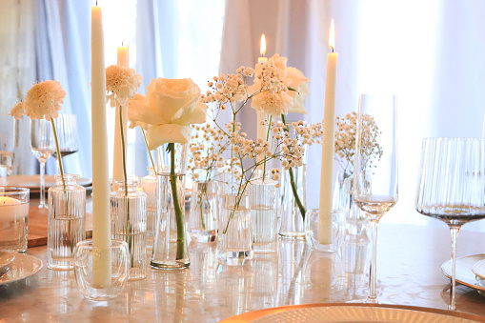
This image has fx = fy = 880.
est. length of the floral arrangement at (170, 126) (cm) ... 22.1
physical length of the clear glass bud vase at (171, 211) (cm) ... 16.0
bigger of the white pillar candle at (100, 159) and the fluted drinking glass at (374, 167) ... white pillar candle
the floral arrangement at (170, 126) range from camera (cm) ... 108.0
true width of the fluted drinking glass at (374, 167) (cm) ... 4.6
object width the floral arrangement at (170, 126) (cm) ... 9.2
